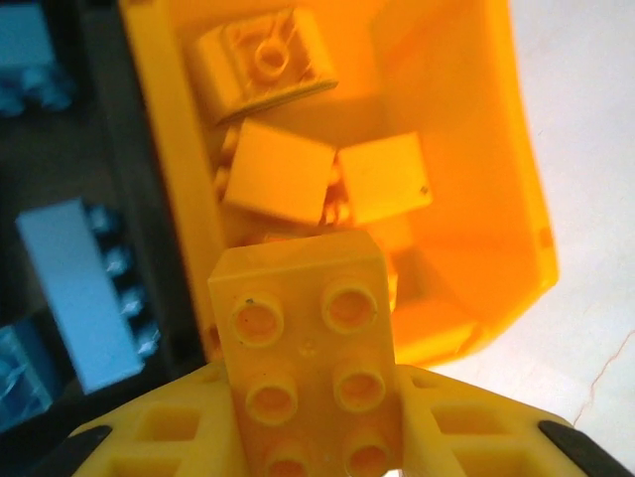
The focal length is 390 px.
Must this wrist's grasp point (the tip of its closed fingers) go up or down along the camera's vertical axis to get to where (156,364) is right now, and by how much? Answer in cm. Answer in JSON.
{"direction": "down", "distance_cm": 1.9}

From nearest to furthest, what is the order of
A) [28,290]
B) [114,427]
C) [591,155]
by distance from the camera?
[114,427] < [28,290] < [591,155]

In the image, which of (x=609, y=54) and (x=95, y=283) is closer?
(x=95, y=283)

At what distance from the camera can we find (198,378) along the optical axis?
0.271 ft

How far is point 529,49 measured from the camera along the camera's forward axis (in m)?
0.229

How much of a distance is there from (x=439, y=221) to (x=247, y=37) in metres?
0.116

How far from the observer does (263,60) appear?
164 millimetres

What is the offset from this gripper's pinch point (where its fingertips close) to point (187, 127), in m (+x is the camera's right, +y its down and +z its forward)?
(-0.035, -0.063, 0.005)

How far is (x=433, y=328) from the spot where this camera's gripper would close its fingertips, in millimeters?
88

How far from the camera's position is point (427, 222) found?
18.9cm

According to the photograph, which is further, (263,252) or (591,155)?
(591,155)

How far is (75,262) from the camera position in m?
0.131

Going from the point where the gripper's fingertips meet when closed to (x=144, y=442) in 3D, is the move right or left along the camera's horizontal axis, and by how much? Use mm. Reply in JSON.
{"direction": "left", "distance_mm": 28}

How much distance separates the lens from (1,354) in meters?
0.135

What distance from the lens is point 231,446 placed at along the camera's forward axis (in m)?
0.063

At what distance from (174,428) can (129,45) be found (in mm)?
88

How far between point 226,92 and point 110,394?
133 millimetres

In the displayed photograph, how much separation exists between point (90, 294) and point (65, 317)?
0.011 m

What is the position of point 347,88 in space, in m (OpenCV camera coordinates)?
(0.015, -0.073, 0.191)

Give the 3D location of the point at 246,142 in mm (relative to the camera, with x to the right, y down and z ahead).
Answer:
(-27, -36, 148)

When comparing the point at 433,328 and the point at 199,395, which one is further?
the point at 433,328

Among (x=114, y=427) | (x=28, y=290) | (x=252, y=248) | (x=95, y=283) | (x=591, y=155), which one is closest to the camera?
(x=114, y=427)

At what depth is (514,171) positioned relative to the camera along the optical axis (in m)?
0.135

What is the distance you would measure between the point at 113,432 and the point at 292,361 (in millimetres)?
32

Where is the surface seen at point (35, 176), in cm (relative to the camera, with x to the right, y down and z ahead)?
(-11.2, -2.4, 15.3)

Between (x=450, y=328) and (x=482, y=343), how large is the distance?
19 millimetres

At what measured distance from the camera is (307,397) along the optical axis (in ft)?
0.251
